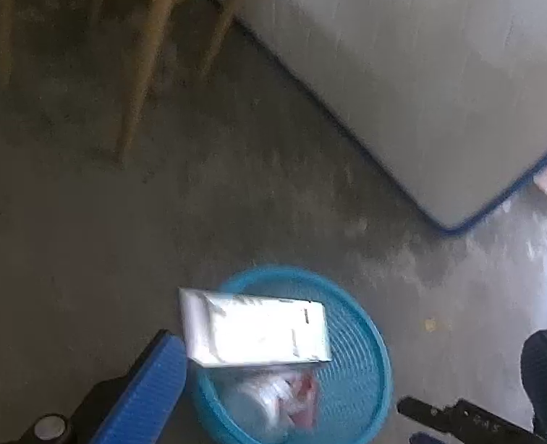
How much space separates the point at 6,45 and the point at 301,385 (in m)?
0.813

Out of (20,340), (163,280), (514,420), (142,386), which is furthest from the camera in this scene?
(514,420)

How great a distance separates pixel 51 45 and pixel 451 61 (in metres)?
0.931

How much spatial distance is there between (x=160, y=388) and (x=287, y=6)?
1.153 metres

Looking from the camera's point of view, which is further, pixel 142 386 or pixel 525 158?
pixel 525 158

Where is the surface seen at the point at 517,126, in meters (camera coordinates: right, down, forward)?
(0.534, -0.214, 0.861)

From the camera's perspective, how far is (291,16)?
42.78 inches

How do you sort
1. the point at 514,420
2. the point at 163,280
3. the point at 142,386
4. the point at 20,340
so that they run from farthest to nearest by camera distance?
the point at 514,420 > the point at 163,280 > the point at 20,340 > the point at 142,386

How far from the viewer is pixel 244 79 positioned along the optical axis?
109.5 centimetres

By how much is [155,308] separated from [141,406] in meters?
0.630

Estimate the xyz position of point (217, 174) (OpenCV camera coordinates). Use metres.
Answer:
(-0.115, -0.095, 0.896)

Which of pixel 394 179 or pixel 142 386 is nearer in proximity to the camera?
pixel 142 386

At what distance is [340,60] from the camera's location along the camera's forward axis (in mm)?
1058

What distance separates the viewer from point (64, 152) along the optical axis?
30.55 inches

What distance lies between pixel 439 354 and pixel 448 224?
0.368 m

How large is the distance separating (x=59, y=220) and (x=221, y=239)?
299 millimetres

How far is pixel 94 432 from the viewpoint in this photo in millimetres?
74

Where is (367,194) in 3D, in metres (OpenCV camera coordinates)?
(0.225, -0.065, 1.048)

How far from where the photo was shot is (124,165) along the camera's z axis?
81.7 cm

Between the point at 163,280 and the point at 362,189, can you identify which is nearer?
the point at 163,280

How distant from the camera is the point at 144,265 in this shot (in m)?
0.727

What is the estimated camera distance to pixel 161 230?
77.5 cm

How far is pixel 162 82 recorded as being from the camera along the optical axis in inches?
38.39
